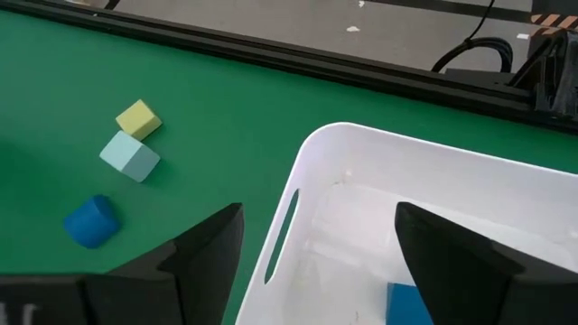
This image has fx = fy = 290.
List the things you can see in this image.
A white tub, a yellow block, a light blue block, a darker blue block, a blue object in the tub, a green surface, a dark rail, a black cable and two dark gripper fingers are in view.
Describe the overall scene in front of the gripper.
A green work surface holds a large white plastic tub on the right and a few small coloured blocks on the left. Something blue is partly visible inside the tub, behind one of the dark gripper fingers. A dark rail runs along the far edge of the surface, with a grey floor and a black cable beyond it.
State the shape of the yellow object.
Roughly a cube
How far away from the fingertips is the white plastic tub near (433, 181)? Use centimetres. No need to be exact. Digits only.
11
